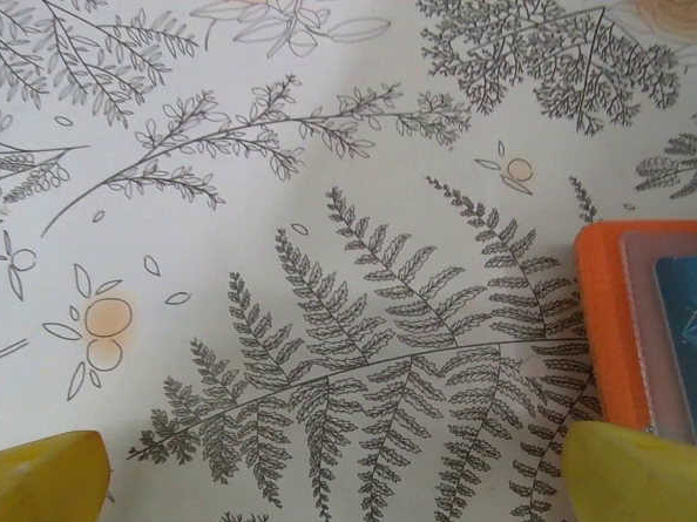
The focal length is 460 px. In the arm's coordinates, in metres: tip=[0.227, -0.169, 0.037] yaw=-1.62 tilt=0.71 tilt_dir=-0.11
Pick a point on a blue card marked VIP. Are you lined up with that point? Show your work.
Blue card marked VIP: pixel (675, 272)
Spot straight below the gripper: (328, 439)
Error right in the image ≈ 0.079 m
Error up in the image ≈ 0.038 m
Image right, in the arm's axes = (cos(yaw), sin(yaw)) = (cos(-1.62), sin(-1.62)) = (-0.049, -0.999)
Image up, in the arm's axes = (-sin(yaw), cos(yaw)) = (0.999, -0.049)
Move = error right × image right + error up × image up = 0.079 × (-0.049, -0.999) + 0.038 × (0.999, -0.049) = (0.034, -0.081) m
New position = tip + move = (0.227, -0.169) + (0.034, -0.081) = (0.261, -0.250) m
Distance to move = √(0.034² + (-0.081)²) = 0.088 m
Lined up (within 0.02 m)? 0.088 ≥ 0.02, so no
